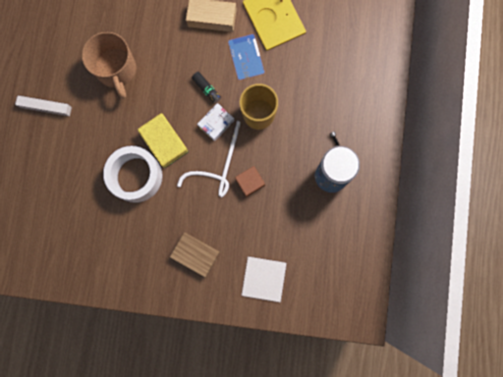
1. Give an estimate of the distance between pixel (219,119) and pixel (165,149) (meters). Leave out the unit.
0.12
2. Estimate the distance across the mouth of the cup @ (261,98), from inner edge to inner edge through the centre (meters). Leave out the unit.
0.07
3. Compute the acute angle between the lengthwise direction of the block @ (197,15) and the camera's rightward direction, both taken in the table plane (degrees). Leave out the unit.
7
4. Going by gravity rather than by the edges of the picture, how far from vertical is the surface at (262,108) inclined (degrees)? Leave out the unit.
90
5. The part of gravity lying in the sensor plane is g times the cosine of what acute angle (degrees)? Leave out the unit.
82
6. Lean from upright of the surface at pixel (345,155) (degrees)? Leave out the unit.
89
